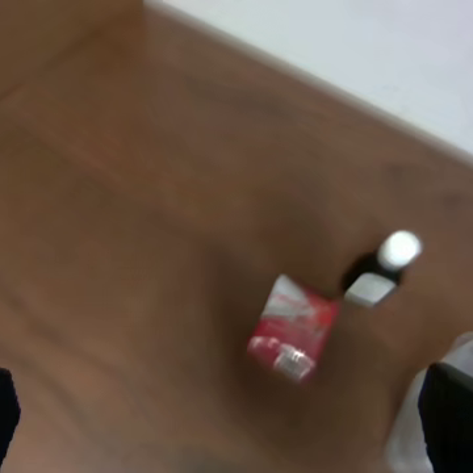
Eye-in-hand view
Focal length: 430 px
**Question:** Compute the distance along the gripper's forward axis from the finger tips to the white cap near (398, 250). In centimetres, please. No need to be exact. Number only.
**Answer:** 29

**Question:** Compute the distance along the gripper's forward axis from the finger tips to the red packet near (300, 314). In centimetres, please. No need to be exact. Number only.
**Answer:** 29

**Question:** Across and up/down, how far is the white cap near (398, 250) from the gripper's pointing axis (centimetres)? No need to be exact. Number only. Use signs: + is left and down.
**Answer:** -18, 12

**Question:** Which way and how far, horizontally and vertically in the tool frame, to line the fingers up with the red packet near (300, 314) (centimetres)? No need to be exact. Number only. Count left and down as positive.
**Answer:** -10, 20

